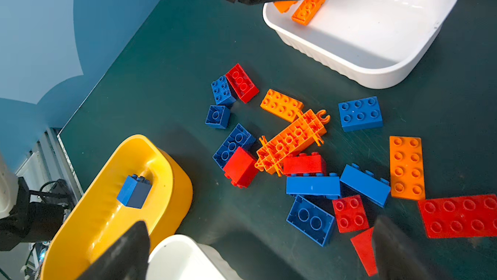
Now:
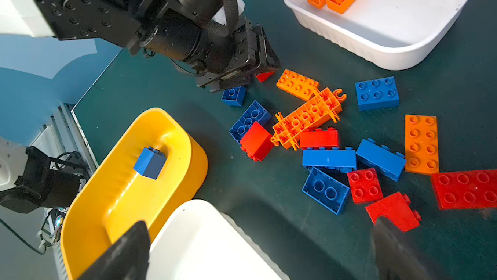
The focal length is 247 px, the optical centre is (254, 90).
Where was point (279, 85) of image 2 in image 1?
[263, 106]
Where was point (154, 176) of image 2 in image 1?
[139, 205]
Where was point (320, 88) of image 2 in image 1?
[303, 109]
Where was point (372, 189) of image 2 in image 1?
[357, 218]
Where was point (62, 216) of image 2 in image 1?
[46, 250]
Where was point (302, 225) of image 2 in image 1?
[289, 256]
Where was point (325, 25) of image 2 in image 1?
[305, 45]
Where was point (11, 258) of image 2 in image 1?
out of view
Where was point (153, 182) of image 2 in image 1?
[137, 212]
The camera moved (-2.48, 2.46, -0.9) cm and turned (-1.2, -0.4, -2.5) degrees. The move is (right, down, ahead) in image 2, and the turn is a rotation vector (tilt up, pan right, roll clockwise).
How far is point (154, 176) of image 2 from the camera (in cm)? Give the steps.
In image 1: (139, 205)
Lens distortion: small, but non-square pixels can throw off triangulation
Depth by eye ≈ 43.2 cm
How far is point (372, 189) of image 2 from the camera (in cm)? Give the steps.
In image 1: (357, 218)
Lens distortion: small, but non-square pixels can throw off triangulation
Depth by eye ≈ 27.7 cm
